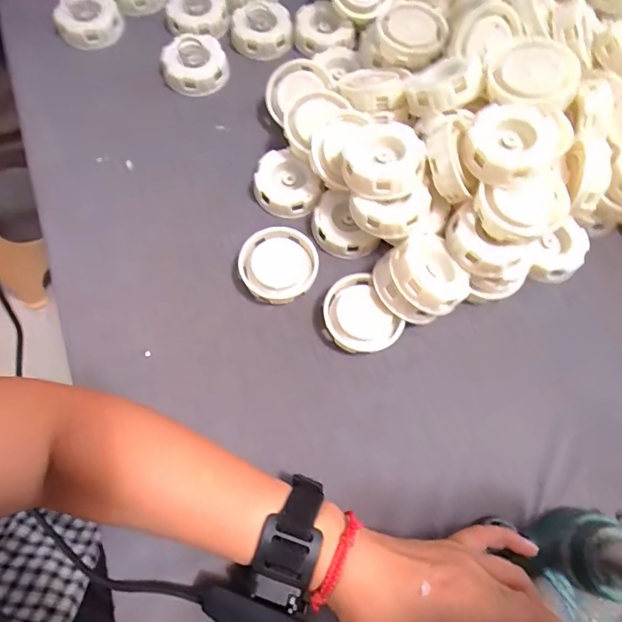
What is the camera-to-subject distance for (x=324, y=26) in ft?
1.581

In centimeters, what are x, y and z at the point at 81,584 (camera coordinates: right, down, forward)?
(-18.7, 22.3, 36.9)

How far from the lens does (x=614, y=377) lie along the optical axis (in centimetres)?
37.1

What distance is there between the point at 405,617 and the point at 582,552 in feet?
0.425

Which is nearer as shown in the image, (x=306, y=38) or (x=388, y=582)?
(x=388, y=582)

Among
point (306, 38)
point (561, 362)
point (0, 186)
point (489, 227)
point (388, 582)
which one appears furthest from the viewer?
point (0, 186)

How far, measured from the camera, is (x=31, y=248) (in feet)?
3.051

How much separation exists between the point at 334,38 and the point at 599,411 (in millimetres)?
427

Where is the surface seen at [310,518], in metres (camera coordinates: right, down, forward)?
(0.000, 0.126, 0.274)

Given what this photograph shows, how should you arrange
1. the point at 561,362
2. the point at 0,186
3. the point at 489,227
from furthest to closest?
the point at 0,186 > the point at 561,362 > the point at 489,227

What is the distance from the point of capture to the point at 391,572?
25.8cm

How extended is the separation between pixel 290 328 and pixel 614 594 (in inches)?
10.87

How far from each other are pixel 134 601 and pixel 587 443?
1.148 feet

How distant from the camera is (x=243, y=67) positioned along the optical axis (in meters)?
0.458

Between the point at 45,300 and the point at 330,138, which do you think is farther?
the point at 45,300

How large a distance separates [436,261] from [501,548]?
204mm

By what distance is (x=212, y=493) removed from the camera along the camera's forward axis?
276 millimetres

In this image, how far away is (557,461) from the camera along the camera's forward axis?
34.8 centimetres

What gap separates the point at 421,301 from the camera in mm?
334

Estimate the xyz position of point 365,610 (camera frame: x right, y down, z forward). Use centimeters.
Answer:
(3.0, 16.7, 25.2)

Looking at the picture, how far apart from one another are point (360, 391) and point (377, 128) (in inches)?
8.14

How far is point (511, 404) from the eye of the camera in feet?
1.185

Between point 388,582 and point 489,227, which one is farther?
point 489,227
